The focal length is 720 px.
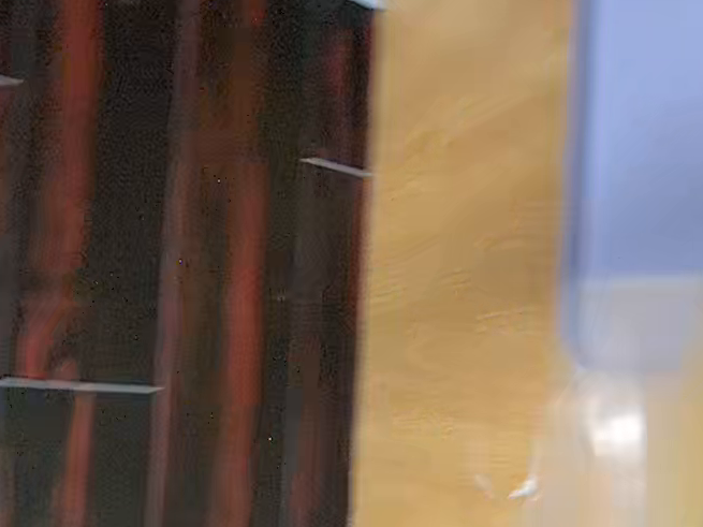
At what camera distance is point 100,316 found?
2.523 feet

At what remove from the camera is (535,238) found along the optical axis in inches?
17.69

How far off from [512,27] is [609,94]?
0.493 feet

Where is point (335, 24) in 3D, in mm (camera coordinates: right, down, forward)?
(-3, -234, 875)

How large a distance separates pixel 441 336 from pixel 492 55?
0.639 ft

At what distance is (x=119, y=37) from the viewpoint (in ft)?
2.653

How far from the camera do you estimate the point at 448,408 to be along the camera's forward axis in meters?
0.543

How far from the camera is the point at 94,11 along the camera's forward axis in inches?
31.73

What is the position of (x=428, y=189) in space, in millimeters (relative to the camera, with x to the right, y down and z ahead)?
(67, -57, 626)

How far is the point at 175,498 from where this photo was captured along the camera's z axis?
763 mm

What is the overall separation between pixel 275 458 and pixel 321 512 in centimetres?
7.1

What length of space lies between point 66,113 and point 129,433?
26.6cm

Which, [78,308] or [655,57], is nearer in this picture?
[655,57]

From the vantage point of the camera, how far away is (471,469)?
495mm

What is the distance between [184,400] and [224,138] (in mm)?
241

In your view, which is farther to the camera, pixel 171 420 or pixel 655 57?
pixel 171 420

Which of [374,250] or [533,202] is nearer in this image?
[533,202]

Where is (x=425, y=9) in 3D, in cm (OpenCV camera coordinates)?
(7.1, -20.4, 68.2)

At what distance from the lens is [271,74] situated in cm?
84.6

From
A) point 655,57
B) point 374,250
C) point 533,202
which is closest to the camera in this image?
point 655,57

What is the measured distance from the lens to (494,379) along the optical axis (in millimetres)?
480

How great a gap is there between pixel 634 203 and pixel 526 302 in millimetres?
117

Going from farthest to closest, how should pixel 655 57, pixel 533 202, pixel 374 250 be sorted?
pixel 374 250
pixel 533 202
pixel 655 57
